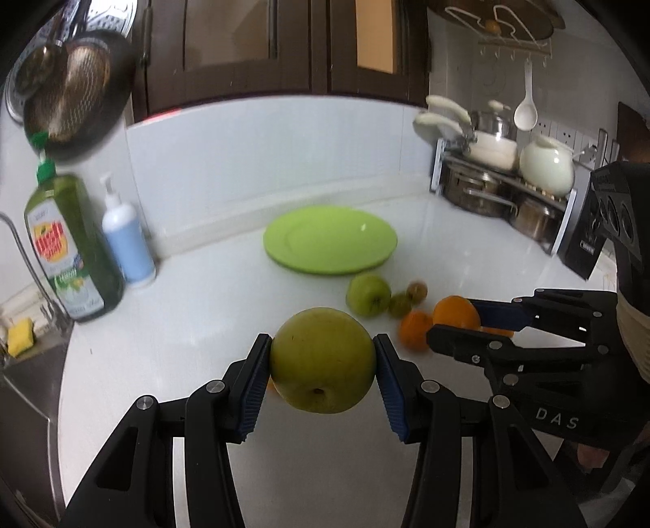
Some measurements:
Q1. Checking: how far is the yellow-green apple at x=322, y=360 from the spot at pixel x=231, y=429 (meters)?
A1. 0.044

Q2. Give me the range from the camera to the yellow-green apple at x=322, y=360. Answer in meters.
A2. 0.093

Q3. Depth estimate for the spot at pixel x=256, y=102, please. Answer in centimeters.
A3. 34.7

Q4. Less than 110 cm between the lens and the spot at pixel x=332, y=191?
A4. yes

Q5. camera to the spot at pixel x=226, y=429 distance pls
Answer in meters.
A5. 0.063

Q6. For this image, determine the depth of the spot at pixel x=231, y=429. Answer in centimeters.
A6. 6.3

